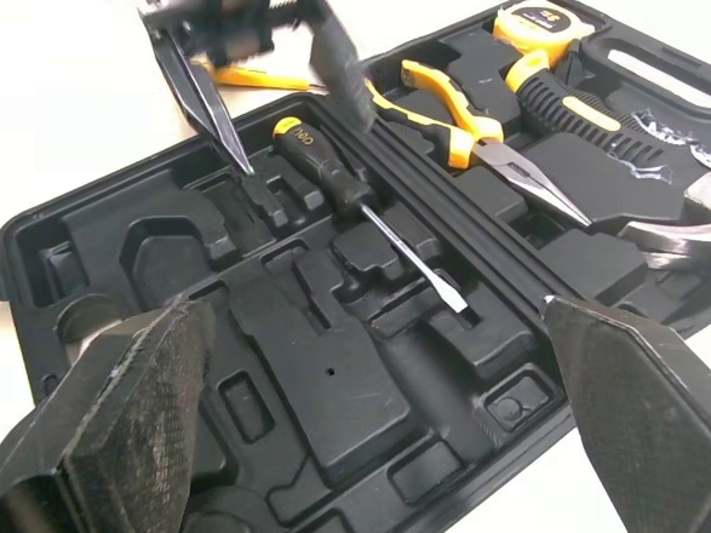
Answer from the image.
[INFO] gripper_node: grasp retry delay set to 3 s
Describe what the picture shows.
An open black tool case holds a screwdriver, pliers, a hammer and a tape measure, with gripper fingers at the edges of the view.
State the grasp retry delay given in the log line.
The grasp retry delay is 3 s.
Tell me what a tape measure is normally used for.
It is used for measuring lengths and distances.
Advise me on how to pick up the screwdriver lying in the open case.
Grip it by the handle.
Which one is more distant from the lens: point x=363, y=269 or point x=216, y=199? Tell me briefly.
Ranking point x=363, y=269 and point x=216, y=199 by depth, the farther comes out as point x=216, y=199.
